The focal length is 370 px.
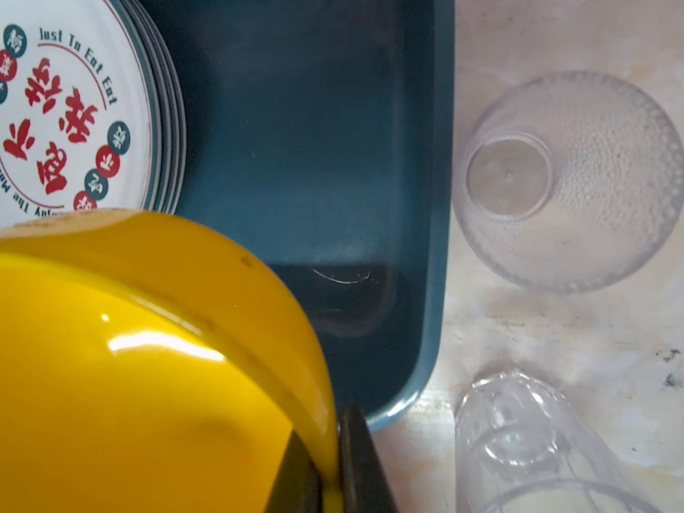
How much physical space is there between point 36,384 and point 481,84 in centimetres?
22.5

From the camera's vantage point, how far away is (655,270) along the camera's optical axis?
203 mm

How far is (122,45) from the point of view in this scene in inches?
7.24

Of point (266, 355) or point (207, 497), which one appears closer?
point (266, 355)

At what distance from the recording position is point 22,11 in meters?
0.204

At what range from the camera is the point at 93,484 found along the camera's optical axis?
119mm

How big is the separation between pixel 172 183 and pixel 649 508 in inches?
9.58

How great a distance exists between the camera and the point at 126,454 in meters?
0.124

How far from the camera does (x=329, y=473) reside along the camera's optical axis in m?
0.076

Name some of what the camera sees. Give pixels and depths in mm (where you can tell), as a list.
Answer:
- clear dotted cup (574, 181)
- yellow bowl (74, 386): 118 mm

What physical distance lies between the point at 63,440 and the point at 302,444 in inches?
3.37

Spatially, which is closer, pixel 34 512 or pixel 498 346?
pixel 34 512

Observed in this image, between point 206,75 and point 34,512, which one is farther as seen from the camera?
point 206,75

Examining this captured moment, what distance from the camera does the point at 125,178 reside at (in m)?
0.211

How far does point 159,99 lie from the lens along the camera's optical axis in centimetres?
18.6

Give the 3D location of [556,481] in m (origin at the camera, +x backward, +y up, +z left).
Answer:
(-0.146, -0.075, -0.077)

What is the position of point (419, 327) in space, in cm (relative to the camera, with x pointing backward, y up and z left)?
(-16.5, -2.7, -3.3)

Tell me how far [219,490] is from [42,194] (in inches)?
8.57
